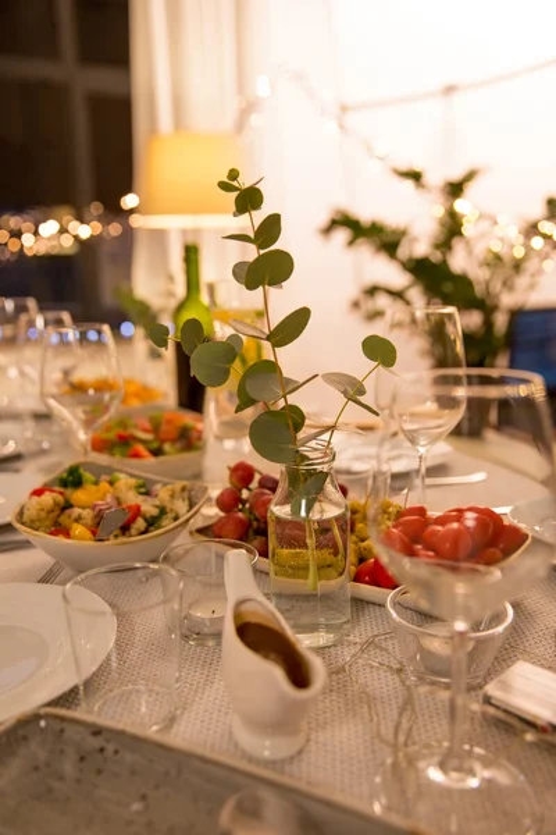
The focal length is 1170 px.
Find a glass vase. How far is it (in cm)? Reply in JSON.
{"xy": [310, 549], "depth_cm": 85.7}
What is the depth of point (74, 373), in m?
1.314
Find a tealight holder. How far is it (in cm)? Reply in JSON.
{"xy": [438, 639], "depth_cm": 81.9}
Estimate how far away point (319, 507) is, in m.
0.858
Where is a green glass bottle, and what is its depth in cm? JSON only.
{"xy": [182, 315], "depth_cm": 153.7}
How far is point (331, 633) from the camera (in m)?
0.864
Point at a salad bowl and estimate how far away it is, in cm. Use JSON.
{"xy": [113, 546], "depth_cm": 93.9}
